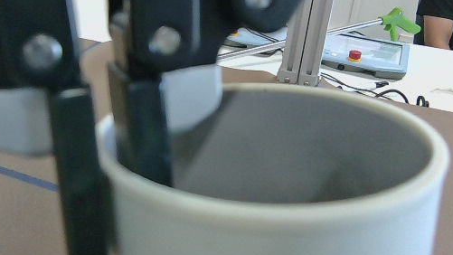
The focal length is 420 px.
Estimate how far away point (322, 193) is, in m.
0.154
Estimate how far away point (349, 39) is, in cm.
119.2
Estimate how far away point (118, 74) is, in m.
0.092
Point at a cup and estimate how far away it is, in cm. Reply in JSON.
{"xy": [304, 195], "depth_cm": 15.8}
